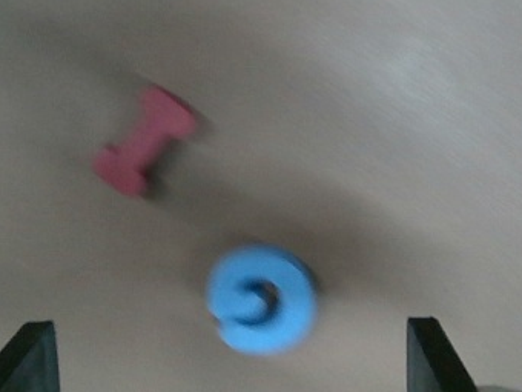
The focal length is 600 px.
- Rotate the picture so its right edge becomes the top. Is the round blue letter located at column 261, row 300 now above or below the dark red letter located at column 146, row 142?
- Above.
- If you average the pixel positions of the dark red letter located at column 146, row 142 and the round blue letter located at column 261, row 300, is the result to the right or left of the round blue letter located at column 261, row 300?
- Left.
